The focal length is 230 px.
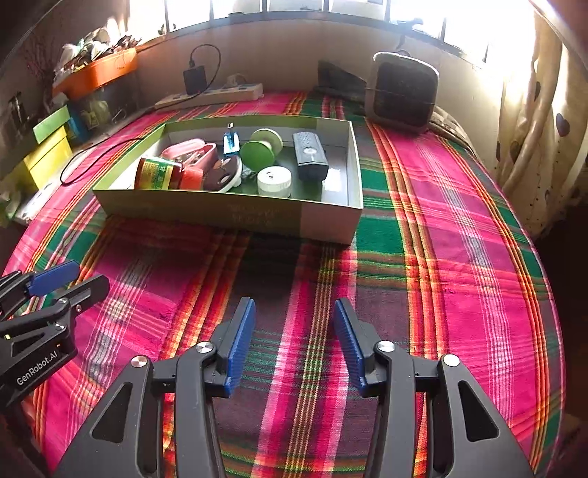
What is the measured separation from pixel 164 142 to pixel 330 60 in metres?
0.401

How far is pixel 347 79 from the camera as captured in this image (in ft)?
1.232

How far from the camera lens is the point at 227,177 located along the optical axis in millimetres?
171

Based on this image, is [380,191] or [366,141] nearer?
[380,191]

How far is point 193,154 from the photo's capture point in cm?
20.2

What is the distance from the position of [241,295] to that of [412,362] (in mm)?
101

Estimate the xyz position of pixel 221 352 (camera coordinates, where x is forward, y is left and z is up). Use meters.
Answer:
(0.073, 0.026, -0.038)

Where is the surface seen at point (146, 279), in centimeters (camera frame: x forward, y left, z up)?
(13.6, 10.4, -2.3)

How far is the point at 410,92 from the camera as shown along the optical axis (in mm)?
253

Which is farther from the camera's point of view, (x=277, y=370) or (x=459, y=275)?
(x=459, y=275)

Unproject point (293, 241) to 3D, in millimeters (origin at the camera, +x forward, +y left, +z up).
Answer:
(158, 0, 4)

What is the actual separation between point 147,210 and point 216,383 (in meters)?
0.156

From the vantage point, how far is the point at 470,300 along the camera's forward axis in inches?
4.98

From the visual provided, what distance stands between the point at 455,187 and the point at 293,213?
0.719ft

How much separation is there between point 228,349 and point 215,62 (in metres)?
0.617

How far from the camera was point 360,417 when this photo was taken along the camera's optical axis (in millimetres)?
88

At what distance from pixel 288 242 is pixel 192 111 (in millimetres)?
398

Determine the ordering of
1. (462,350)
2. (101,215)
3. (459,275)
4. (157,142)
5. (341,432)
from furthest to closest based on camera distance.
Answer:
(157,142) > (101,215) > (459,275) > (462,350) > (341,432)

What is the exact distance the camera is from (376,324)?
0.121 m

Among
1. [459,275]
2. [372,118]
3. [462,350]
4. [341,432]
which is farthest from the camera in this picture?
[372,118]

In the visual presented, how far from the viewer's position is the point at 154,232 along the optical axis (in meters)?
0.163

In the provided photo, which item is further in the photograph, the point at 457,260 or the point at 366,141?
the point at 366,141

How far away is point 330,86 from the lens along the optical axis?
0.416 metres
